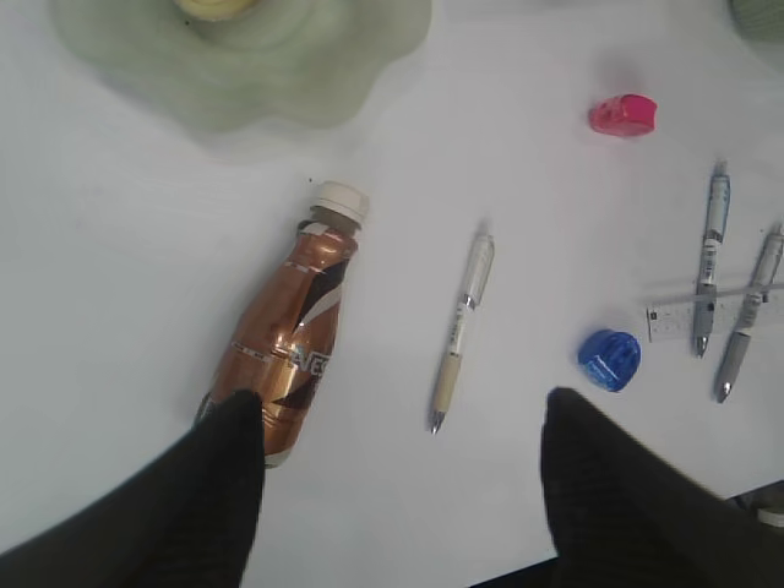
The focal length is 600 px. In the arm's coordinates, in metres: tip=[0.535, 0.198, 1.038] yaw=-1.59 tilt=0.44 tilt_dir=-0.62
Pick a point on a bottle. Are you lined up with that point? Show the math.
Bottle: pixel (287, 338)
Going straight down, the gripper lands at: (295, 329)
Error right in the image: about -0.004 m
Error up in the image: about -0.005 m
Image right, in the arm's axes = (cos(yaw), sin(yaw)) = (cos(-1.59), sin(-1.59)) = (-0.019, -1.000)
Image up, in the arm's axes = (-sin(yaw), cos(yaw)) = (1.000, -0.019)
Move = error right * image right + error up * image up = -0.004 * (-0.019, -1.000) + (-0.005) * (1.000, -0.019) = (-0.005, 0.004) m
New position = tip + move = (0.535, 0.198) + (-0.005, 0.004) = (0.530, 0.202) m
Length of the move = sqrt((-0.005)^2 + 0.004^2) = 0.006 m
Lined up (within 0.02 m)? 0.006 < 0.02, so yes
